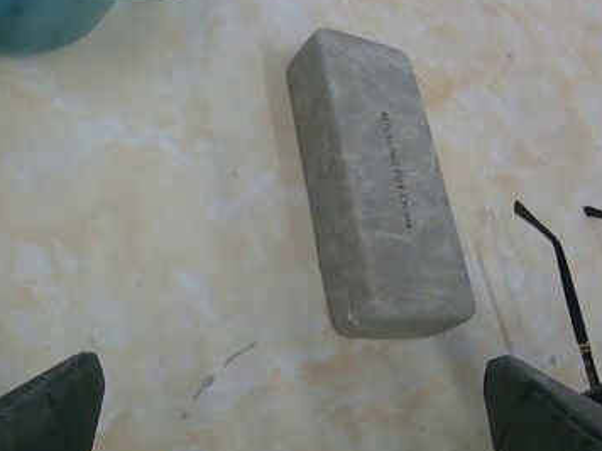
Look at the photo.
Input: Looking at this photo, what's the depth of the spot at pixel (501, 369)?
[A] 235 millimeters
[B] 47 millimeters
[C] 81 millimeters
[D] 138 millimeters
Output: D
Input: Taking 100 millimeters as the threshold, is the spot at pixel (217, 230) beyond it from the camera?
[A] Yes
[B] No
Output: A
Input: Is the spot at pixel (229, 171) nearer the camera than the spot at pixel (110, 277), or is it the reverse?
[A] the spot at pixel (110, 277)
[B] the spot at pixel (229, 171)
Output: A
